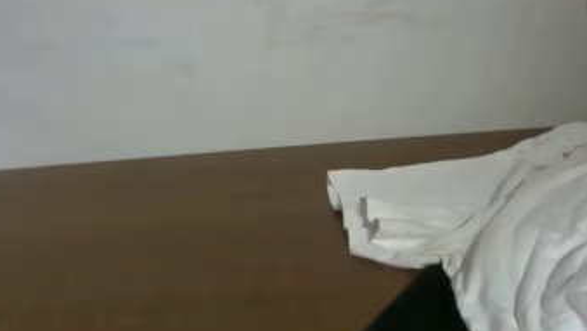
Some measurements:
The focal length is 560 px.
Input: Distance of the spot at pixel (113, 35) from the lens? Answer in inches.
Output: Approximately 22.6 inches.
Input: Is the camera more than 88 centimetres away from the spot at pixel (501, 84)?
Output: No.
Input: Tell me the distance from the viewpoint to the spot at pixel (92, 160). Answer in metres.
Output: Approximately 0.631 metres.
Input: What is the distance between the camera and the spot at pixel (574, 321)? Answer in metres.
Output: Approximately 0.303 metres.
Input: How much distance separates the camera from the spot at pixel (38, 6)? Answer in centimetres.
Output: Approximately 56.0 centimetres.
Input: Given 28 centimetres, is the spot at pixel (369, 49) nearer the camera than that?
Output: No.
